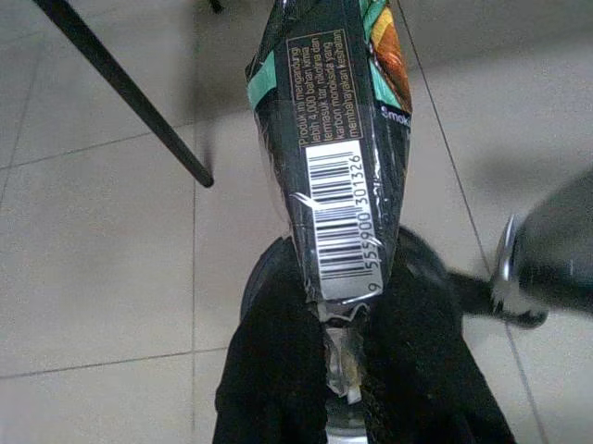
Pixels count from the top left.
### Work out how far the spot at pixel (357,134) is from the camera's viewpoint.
I'd estimate 6.7 cm.

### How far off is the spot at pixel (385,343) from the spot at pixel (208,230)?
Somewhere around 74.5 cm.

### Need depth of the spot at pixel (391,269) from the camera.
I'd estimate 6.6 cm.

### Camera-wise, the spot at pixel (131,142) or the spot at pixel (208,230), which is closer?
Looks like the spot at pixel (208,230).

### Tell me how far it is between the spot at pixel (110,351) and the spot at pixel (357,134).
Looks like 80.3 cm.

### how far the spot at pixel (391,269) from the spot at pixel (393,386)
That's roughly 1.9 cm.

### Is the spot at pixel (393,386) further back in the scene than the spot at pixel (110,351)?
no

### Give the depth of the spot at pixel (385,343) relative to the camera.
It's about 6.2 cm away.

